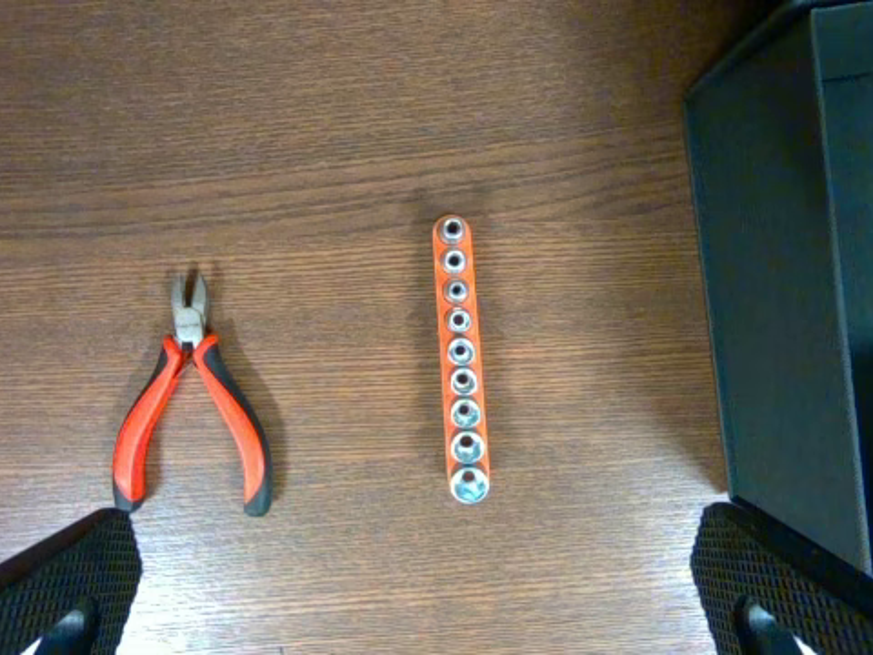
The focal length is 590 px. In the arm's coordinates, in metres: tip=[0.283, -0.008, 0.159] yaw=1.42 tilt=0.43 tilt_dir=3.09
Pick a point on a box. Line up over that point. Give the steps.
Box: at (844, 110)
Where the gripper would land: (434, 393)
Error right in the image ≈ 0.175 m
Error up in the image ≈ 0.124 m
Image right, in the arm's axes = (cos(yaw), sin(yaw)) = (cos(1.42), sin(1.42)) = (0.150, 0.989)
Image up, in the arm's axes = (-sin(yaw), cos(yaw)) = (-0.989, 0.150)
Move = error right · image right + error up · image up = 0.175 · (0.150, 0.989) + 0.124 · (-0.989, 0.150) = (-0.096, 0.192) m
New position = tip + move = (0.283, -0.008) + (-0.096, 0.192) = (0.187, 0.184) m
Distance to move = √((-0.096)² + 0.192²) = 0.215 m
Lined up before moving (within 0.02 m)? 0.215 ≥ 0.02, so no
